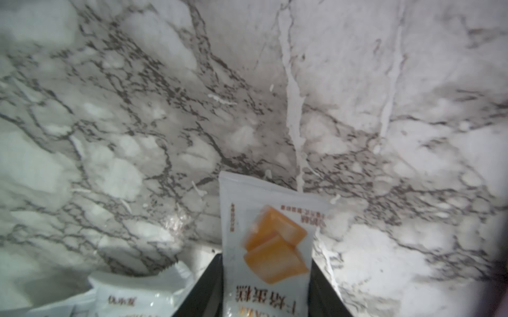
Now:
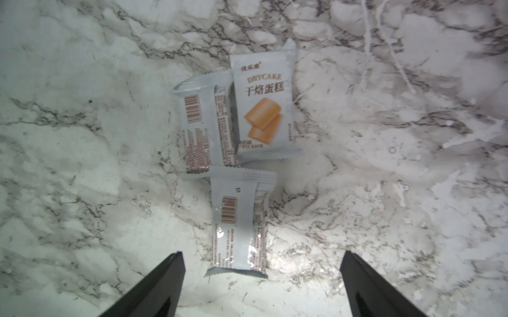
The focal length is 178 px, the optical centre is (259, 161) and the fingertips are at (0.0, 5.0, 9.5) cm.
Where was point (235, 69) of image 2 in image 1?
[98, 299]
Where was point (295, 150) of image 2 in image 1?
out of view
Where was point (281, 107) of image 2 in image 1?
out of view
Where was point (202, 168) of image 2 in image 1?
out of view
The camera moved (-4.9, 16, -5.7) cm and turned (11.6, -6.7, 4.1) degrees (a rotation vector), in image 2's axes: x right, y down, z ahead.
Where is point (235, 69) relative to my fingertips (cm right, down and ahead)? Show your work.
In image 1: (98, 299)
Lens distortion: small
Without the rotation = (98, 299) rotated by (-11.6, 6.7, -4.1) degrees = (117, 362)
Disparity in y = 362 − 69 = 293 px
Pixels from centre = 362 − 161 = 201 px
Depth = (focal length × move down − pixels from centre × move ahead) ÷ disparity = (178 × 16 − 201 × (-5.7)) ÷ 293 = (2848 − (-1145.7)) ÷ 293 = 3993.7 ÷ 293 = 13.6 cm
Right of the camera ≈ -1.9 cm
Down from the camera ≈ -6.7 cm
Offset = (right, down, depth) − fingertips = (-1.9, -6.7, 13.6) − (0.0, 5.0, 9.5) = (-1.9, -11.7, 4.1) cm
Between the fingers? no
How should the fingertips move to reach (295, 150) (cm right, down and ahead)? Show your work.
In image 1: out of view, so can't triangulate
Estimated depth ≈ 13.9 cm
Right of the camera = (x − centre x) × depth ÷ focal length = (295 − 259) × 13.9 ÷ 178 = 2.8 cm
Down from the camera = (y − centre y) × depth ÷ focal length = (150 − 161) × 13.9 ÷ 178 = -0.9 cm
Offset = (right, down, depth) − fingertips = (2.8, -0.9, 13.9) − (0.0, 5.0, 9.5) = (2.8, -5.9, 4.4) cm
Between the fingers? no
